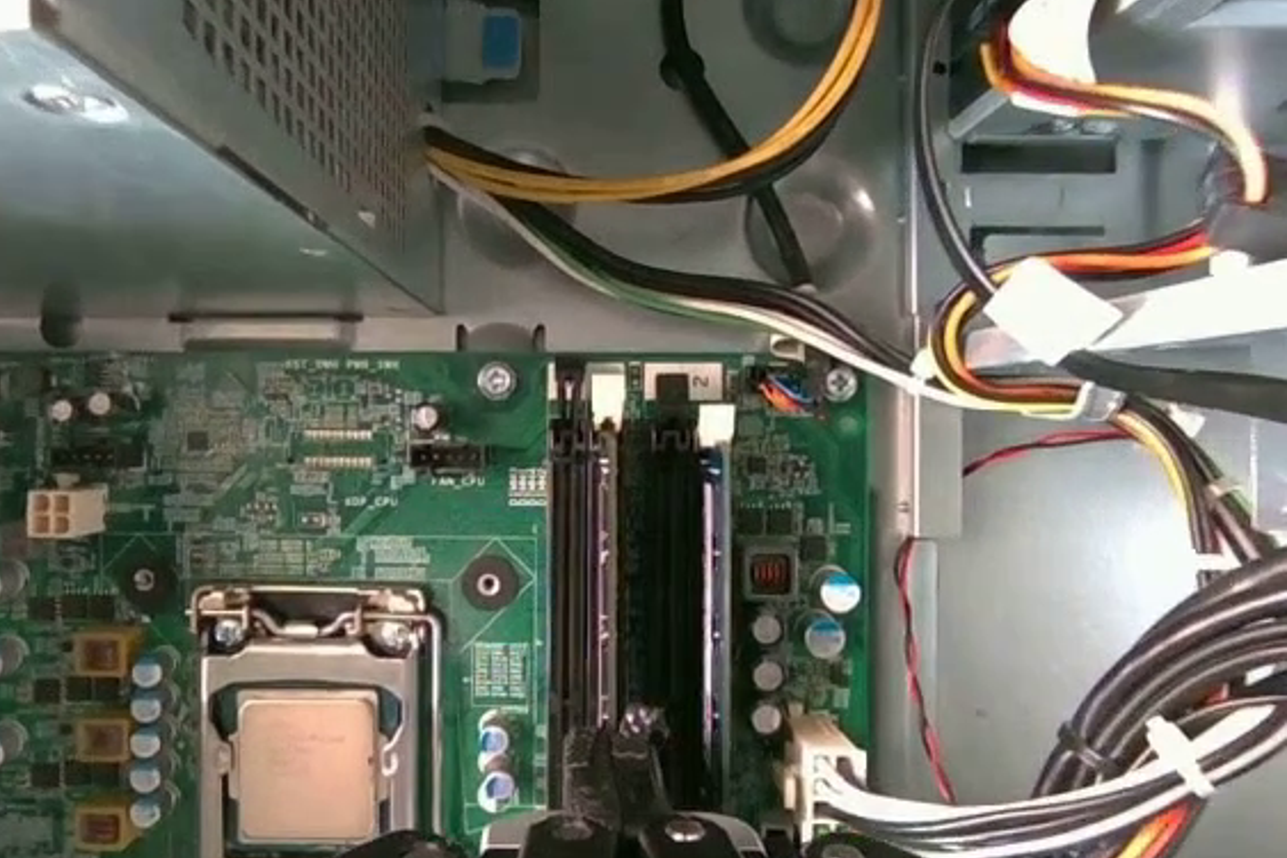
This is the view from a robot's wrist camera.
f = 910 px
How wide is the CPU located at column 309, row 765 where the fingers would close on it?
0.031 m

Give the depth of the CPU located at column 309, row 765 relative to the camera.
0.188 m

